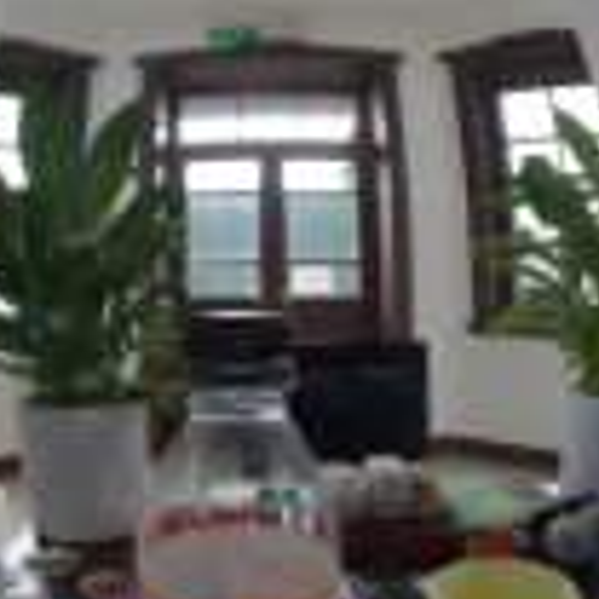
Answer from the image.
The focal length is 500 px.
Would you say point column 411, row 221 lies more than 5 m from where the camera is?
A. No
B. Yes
A.
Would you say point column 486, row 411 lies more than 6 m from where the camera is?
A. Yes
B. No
B.
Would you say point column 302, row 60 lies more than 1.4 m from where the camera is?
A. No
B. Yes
B.
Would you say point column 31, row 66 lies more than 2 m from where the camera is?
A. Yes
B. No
A.
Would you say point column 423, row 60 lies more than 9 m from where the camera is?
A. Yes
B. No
B.
